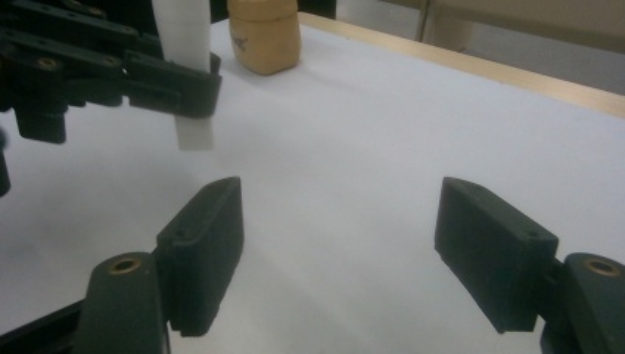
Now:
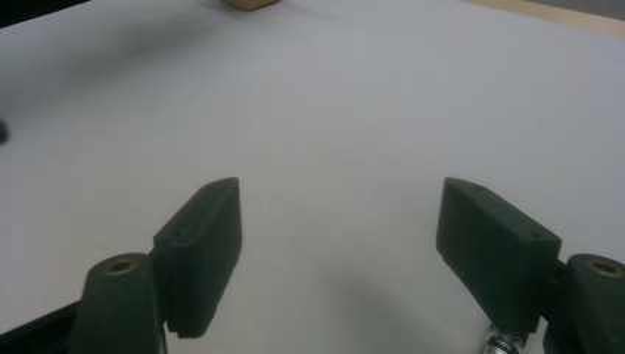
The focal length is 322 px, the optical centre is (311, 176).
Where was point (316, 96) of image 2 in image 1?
[336, 176]
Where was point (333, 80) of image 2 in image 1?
[353, 158]
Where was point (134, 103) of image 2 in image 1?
[152, 177]
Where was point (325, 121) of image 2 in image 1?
[347, 206]
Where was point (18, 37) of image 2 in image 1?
hidden
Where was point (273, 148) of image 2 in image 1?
[296, 236]
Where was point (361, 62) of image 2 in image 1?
[380, 139]
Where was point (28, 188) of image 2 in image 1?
[40, 275]
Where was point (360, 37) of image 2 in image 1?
[376, 110]
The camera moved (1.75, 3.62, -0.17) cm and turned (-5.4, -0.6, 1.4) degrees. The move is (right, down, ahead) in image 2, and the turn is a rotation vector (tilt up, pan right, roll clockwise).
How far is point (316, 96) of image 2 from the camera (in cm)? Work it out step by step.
In image 1: (336, 176)
Lens distortion: small
Corrected for the turn = (336, 176) rotated by (5.4, 0.6, -1.4) degrees = (339, 145)
Disparity in y = 145 - 96 = 49 px
Pixels from centre = 145 - 176 = -31 px
Depth = (focal length * move down - pixels from centre * move ahead) / disparity = (322 * 3.62 - (-31) * (-0.17)) / 49 = (1165.64 - 5.27) / 49 = 1160.37 / 49 = 23.7 cm
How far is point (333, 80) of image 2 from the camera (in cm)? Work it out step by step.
In image 1: (353, 158)
Lens distortion: small
Corrected for the turn = (353, 158) rotated by (5.4, 0.6, -1.4) degrees = (356, 126)
Disparity in y = 126 - 80 = 46 px
Pixels from centre = 126 - 176 = -50 px
Depth = (focal length * move down - pixels from centre * move ahead) / disparity = (322 * 3.62 - (-50) * (-0.17)) / 46 = (1165.64 - 8.5) / 46 = 1157.14 / 46 = 25.2 cm
